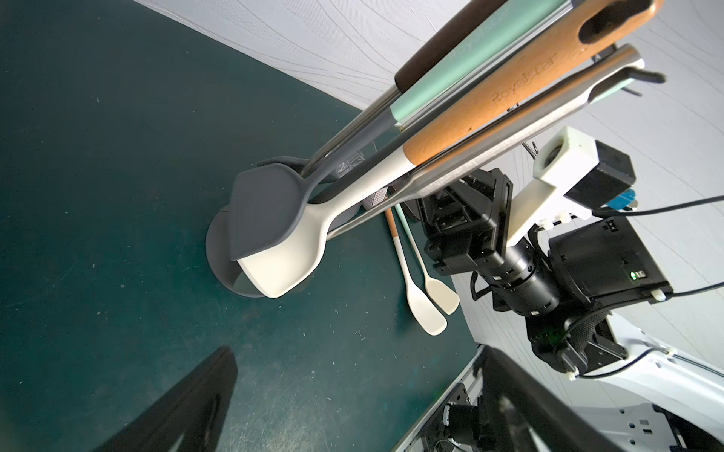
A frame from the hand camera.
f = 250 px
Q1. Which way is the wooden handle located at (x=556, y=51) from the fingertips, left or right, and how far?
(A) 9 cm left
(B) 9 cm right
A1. (B) 9 cm right

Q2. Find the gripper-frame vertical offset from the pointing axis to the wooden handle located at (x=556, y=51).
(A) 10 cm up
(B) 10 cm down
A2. (A) 10 cm up

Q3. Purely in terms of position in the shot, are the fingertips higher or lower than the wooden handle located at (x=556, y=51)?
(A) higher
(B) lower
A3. (B) lower

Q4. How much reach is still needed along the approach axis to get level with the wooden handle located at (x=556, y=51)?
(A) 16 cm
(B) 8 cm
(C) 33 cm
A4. (B) 8 cm

